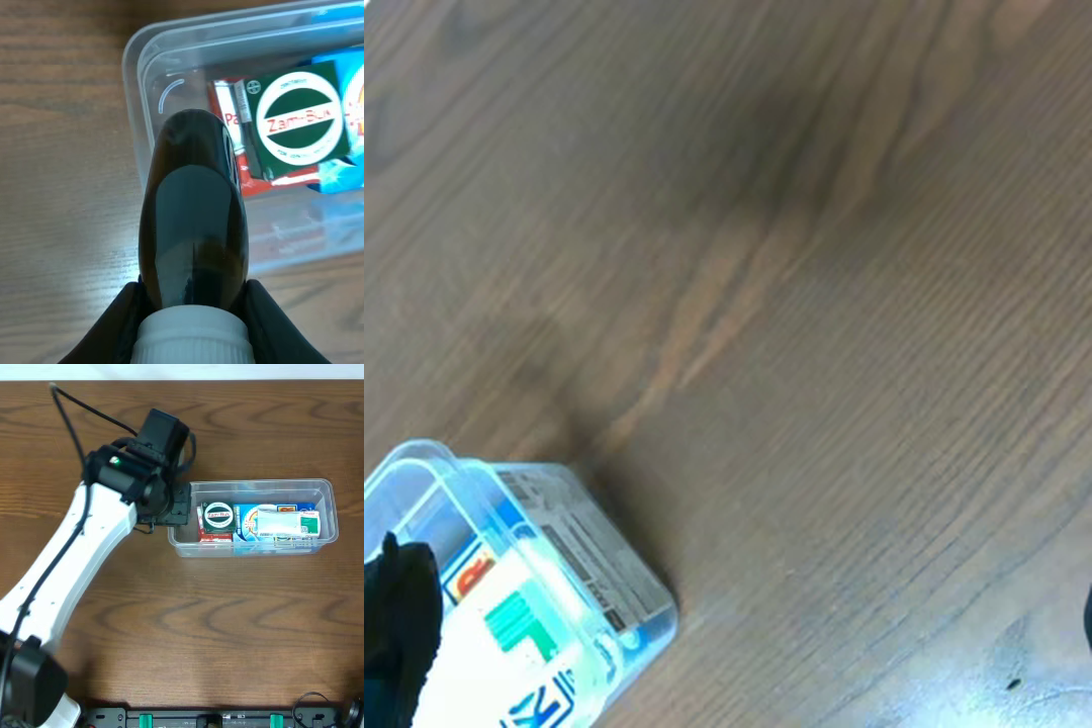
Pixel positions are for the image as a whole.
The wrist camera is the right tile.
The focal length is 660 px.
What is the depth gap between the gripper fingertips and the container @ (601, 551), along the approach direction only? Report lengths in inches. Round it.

About 7in along the axis.

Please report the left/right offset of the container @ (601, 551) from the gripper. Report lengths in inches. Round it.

Something like 3in left.

